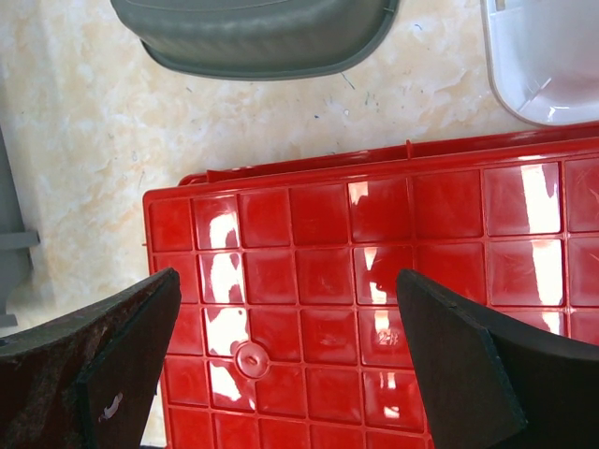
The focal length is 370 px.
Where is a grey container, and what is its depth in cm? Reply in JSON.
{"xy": [231, 39], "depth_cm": 27.9}
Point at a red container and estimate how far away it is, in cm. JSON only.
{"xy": [287, 355], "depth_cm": 25.1}
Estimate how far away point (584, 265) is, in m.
0.19
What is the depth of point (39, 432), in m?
0.07
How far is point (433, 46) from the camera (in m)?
0.28
